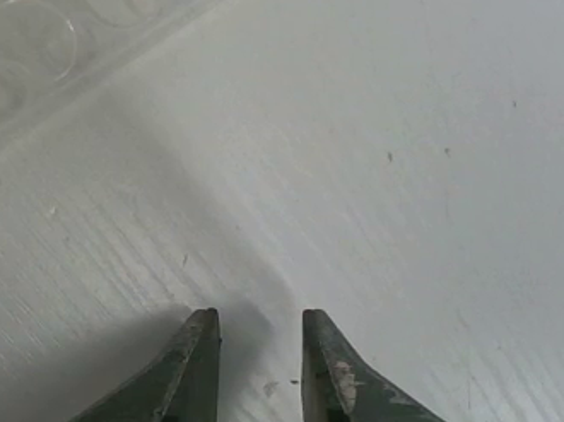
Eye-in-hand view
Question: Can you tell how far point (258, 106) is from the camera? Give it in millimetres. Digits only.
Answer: 164

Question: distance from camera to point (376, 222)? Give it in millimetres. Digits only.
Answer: 177

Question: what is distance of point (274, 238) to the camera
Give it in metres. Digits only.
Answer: 0.16

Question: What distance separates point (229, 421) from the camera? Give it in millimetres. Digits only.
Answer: 151

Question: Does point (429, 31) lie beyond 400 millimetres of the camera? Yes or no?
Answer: no

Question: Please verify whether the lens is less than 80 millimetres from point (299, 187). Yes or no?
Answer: no

